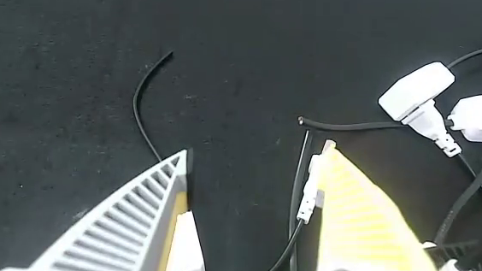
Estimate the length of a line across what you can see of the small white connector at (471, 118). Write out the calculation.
Physical span ≈ 3.1 cm
Endpoints: (471, 97), (471, 140)
Apparent span = 140 − 97 = 43 px
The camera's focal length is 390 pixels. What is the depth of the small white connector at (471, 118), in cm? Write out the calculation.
Distance from the camera = focal length × physical span ÷ apparent span = 390 × 3.1 ÷ 43 = 28.1 cm
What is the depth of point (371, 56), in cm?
30.8
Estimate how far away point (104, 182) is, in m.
0.23
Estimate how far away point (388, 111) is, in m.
0.27
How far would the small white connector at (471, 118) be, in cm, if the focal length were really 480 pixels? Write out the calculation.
Distance from the camera = focal length × physical span ÷ apparent span = 480 × 3.1 ÷ 43 = 34.6 cm
